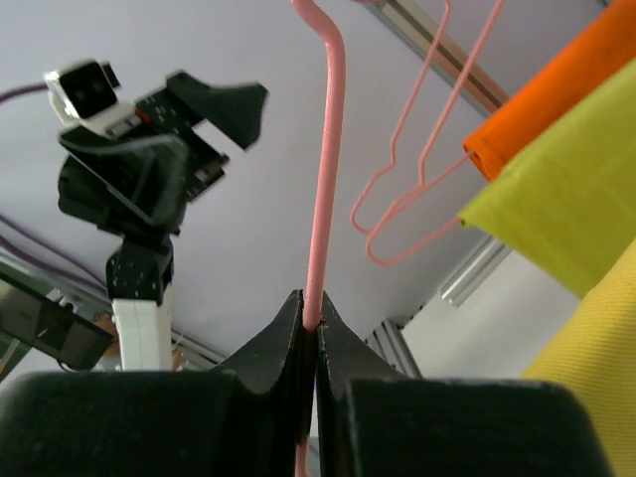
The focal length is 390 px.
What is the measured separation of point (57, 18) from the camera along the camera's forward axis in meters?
0.60

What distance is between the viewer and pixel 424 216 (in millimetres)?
797

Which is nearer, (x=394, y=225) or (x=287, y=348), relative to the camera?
(x=287, y=348)

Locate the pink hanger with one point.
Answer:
(331, 179)

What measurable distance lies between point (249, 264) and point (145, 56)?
1.365 feet

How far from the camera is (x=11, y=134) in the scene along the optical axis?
2.178 ft

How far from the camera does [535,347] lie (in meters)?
0.56

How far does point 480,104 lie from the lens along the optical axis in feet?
1.93

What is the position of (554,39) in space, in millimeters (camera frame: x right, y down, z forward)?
(426, -366, 695)

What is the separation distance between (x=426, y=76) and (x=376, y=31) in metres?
0.12

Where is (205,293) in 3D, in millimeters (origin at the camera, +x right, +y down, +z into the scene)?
(-237, 109, 819)

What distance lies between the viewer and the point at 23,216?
28.44 inches

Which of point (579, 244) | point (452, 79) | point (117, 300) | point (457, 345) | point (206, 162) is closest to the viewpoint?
point (579, 244)

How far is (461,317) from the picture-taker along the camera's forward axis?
70.5cm

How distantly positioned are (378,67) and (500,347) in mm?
506

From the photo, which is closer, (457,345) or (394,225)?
(457,345)

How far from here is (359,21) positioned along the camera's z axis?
64.0 centimetres

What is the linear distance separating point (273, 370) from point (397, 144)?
0.71 meters
